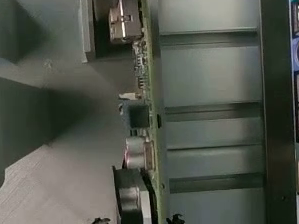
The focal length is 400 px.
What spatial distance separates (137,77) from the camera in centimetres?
14.6

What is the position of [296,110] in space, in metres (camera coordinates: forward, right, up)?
(0.203, 0.074, 0.001)

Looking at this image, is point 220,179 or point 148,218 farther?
point 220,179

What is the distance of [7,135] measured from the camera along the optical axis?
9.8 cm

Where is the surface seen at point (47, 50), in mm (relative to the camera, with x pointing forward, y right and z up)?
(207, -54, 33)

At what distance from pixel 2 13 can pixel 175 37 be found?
0.091 m

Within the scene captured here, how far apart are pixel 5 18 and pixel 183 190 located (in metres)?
0.129

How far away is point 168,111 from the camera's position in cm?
21.8

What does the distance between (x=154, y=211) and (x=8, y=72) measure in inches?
4.55

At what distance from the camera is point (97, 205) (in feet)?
0.689

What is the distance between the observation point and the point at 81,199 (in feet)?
0.686

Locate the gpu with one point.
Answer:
(141, 104)

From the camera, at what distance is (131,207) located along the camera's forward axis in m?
0.135

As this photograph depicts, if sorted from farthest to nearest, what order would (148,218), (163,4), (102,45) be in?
(163,4)
(102,45)
(148,218)

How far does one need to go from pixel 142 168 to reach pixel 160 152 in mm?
11

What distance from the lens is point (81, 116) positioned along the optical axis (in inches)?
8.22

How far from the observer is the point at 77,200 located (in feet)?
0.686
